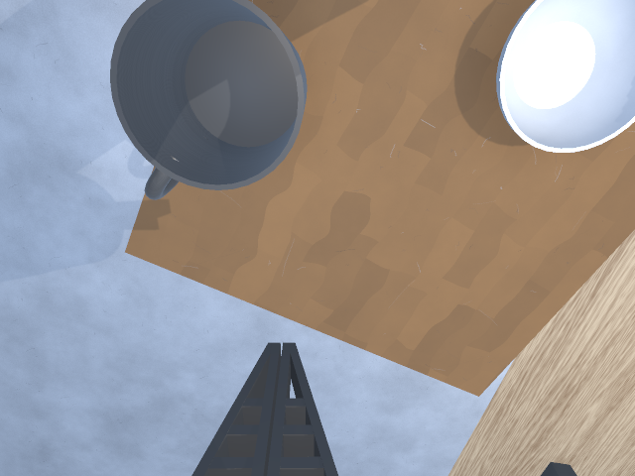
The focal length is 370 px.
Query: what move, relative to the hand itself, reaches the mug
Report lengths in centimeters.
Result: 6.8 centimetres left, then 7.2 centimetres up, then 19.9 centimetres forward.
Query: I need the distance from the fingertips to the bowl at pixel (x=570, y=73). Report lengths in centimeters.
Result: Approximately 29.3 centimetres.
Query: Does the hand's line of travel pass the spot at pixel (x=226, y=156) at a distance of 3.6 centimetres or less?
Result: No.
Query: What is the lateral distance, with direction, from the gripper tips to the spot at pixel (x=570, y=209), in centimeters?
Result: 22.9 centimetres right.
Query: Describe the move, relative to the hand, that would put the fingertips at the spot at pixel (x=552, y=179). Report lengths in centimeters.
Result: 20.7 centimetres right, then 0.4 centimetres up, then 20.5 centimetres forward.
Query: What's the camera depth reading for the spot at pixel (x=226, y=156), in centimeters?
Result: Approximately 25.7 centimetres.
